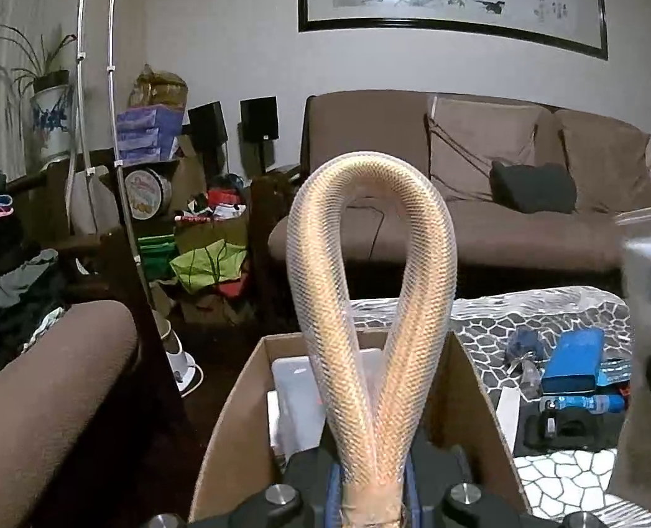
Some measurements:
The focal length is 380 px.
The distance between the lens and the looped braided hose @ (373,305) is 0.7 meters.
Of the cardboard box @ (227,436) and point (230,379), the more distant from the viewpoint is point (230,379).
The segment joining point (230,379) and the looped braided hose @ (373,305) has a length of 0.7 meters.
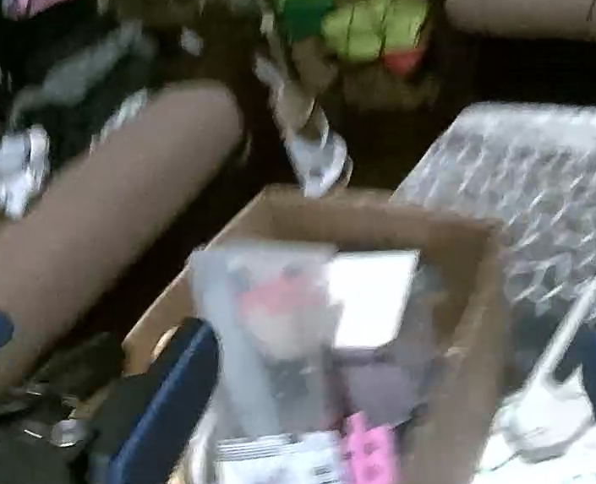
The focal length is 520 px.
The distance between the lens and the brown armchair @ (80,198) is 0.7 meters.
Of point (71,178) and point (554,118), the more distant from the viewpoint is point (71,178).
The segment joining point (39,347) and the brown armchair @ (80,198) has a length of 0.2 meters.
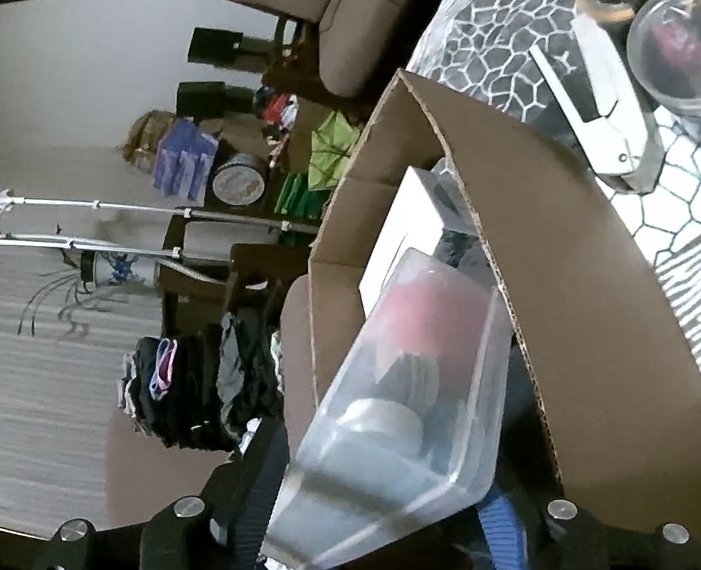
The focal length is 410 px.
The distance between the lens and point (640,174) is 0.2 meters.
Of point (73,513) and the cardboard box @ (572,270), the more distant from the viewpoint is point (73,513).
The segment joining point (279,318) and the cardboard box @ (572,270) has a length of 0.9 meters.
